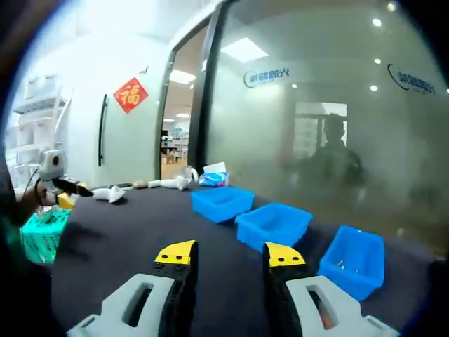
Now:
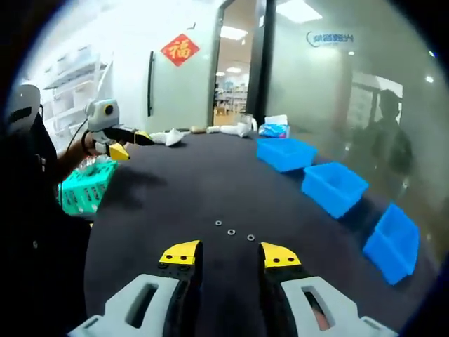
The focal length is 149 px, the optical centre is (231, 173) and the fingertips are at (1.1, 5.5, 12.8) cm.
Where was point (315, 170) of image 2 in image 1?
[248, 218]
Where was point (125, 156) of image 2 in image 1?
[72, 206]
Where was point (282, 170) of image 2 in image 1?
[218, 220]
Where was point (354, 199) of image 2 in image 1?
[298, 234]
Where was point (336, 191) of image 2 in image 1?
[274, 233]
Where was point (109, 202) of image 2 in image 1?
[64, 253]
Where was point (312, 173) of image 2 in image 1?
[245, 222]
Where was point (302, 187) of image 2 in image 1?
[237, 237]
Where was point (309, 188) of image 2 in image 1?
[244, 237]
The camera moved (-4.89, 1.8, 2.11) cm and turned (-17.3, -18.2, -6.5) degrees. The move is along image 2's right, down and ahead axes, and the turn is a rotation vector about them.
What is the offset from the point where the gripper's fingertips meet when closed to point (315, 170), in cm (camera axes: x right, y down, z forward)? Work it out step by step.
In image 1: (248, 218)
Lens distortion: too large to triangulate
Depth ≈ 29.2 cm
Right of the camera ≈ 18.5 cm
Down from the camera ≈ -0.5 cm
From the fingertips = (right, down, depth) - fingertips = (18.5, -0.5, 29.2) - (1.1, 5.5, 12.8) = (17.4, -6.0, 16.4) cm
Between the fingers? no
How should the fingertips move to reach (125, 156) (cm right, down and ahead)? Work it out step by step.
In image 1: (72, 206)
Lens distortion: too large to triangulate
Depth ≈ 21.5 cm
Right of the camera ≈ -18.8 cm
Down from the camera ≈ -2.9 cm
From the fingertips = (right, down, depth) - fingertips = (-18.8, -2.9, 21.5) - (1.1, 5.5, 12.8) = (-19.9, -8.4, 8.7) cm
Between the fingers? no
